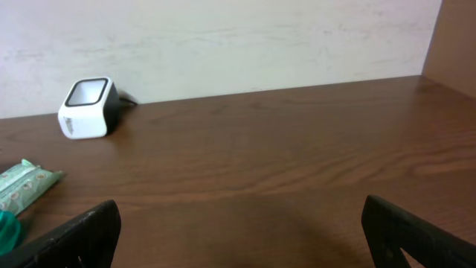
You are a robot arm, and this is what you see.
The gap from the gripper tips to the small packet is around 38.1 cm.
